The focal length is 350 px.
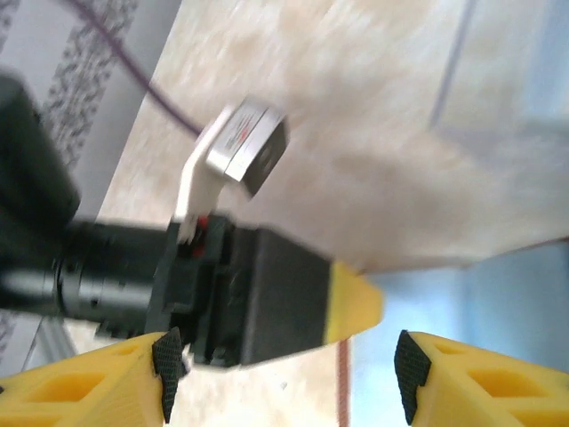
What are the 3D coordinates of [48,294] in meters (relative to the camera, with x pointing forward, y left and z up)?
(0.165, 0.113, -0.037)

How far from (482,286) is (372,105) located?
0.14 metres

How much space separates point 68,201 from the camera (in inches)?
6.30

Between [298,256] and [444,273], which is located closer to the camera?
[298,256]

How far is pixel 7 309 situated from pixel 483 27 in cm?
30.7

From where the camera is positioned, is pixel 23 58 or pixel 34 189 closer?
pixel 34 189

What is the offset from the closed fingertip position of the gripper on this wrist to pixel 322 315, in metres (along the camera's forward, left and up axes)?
(0.053, -0.015, -0.006)

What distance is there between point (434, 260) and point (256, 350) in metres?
0.11

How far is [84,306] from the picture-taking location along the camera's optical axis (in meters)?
0.17

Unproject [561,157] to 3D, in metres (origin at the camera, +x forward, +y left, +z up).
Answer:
(0.166, -0.133, 0.029)

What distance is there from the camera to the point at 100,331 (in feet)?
0.59

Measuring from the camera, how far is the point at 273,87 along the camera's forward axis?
32.8 centimetres

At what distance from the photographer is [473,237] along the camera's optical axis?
0.18 m

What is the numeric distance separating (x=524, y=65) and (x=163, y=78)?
458 mm

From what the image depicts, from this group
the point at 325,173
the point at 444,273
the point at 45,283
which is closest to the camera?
the point at 45,283

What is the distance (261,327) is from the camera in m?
0.14

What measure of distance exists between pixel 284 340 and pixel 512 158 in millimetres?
148

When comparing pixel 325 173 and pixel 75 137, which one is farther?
pixel 75 137

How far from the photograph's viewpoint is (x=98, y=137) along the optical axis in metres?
0.57

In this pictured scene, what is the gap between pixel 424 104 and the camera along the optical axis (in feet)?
0.72

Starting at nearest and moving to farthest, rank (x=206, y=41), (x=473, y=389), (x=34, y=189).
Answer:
1. (x=473, y=389)
2. (x=34, y=189)
3. (x=206, y=41)

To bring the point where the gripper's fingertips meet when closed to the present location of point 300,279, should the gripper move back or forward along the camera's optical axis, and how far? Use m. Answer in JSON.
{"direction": "forward", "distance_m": 0.055}

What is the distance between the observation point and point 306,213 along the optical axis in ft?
0.87

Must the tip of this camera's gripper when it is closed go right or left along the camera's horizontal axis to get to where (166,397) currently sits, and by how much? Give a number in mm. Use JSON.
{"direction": "left", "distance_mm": 30}

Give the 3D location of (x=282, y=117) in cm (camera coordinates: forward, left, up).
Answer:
(17.8, 0.1, 5.1)

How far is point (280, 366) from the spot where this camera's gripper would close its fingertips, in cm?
16.7

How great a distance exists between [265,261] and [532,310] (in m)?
0.12
